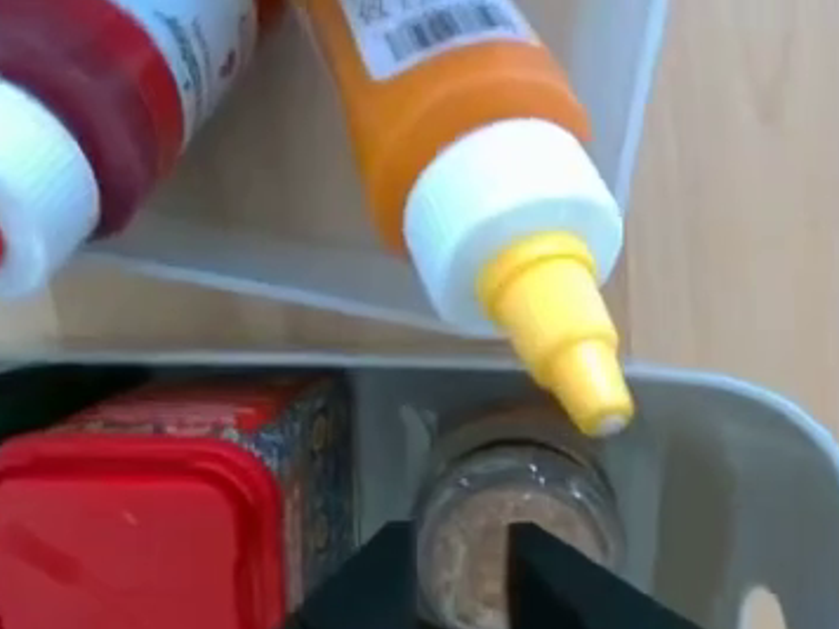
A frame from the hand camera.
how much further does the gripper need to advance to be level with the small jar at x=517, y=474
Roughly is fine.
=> 2 cm
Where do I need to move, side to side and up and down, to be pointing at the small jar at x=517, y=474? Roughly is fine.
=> right 1 cm, up 0 cm
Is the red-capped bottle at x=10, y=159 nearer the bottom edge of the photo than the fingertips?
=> no
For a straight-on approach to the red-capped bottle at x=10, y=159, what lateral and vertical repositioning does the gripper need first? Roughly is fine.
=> left 6 cm, up 5 cm
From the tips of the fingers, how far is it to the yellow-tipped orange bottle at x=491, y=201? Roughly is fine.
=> 5 cm
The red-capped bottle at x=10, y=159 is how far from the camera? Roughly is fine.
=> 10 cm
